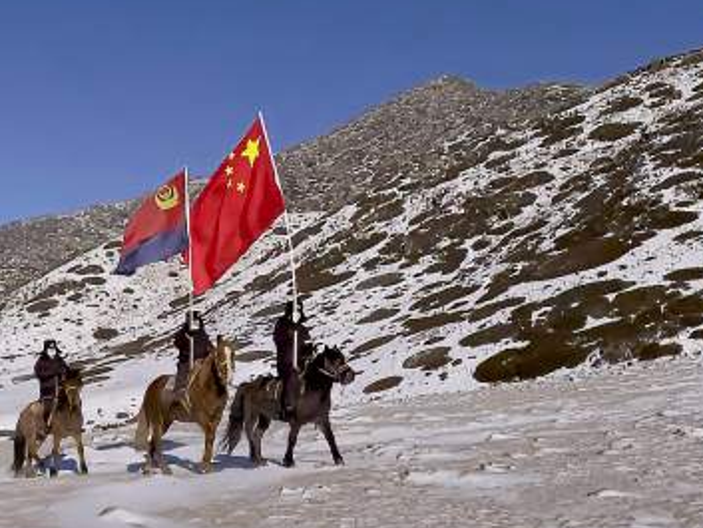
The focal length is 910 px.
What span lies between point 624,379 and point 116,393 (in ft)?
89.8

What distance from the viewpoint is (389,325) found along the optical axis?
51939 mm

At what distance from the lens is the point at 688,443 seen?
14.6 metres

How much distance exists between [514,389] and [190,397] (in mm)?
15855

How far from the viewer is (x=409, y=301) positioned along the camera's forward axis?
58.0 metres

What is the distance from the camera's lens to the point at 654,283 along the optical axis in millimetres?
44627

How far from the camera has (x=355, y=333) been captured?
52292mm

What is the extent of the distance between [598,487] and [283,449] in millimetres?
9840

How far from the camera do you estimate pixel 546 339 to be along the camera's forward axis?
129ft

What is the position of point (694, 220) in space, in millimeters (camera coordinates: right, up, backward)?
(19471, 2486, -54905)

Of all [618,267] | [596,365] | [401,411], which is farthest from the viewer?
[618,267]

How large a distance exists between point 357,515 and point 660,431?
7.67m

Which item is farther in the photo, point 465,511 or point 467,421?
point 467,421

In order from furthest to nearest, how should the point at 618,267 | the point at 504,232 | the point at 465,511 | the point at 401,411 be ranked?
the point at 504,232 → the point at 618,267 → the point at 401,411 → the point at 465,511

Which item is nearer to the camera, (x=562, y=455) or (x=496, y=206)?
(x=562, y=455)

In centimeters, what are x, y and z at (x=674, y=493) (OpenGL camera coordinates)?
(365, -262, -1084)

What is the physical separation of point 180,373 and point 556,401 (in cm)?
1090

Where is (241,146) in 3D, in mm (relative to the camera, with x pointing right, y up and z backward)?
(-2195, 2349, -18023)

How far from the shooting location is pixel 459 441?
1834 centimetres

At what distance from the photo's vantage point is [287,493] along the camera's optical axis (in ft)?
41.3

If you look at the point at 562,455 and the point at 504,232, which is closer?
the point at 562,455

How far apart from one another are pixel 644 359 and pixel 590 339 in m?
4.13

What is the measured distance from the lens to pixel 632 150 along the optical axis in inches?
3062
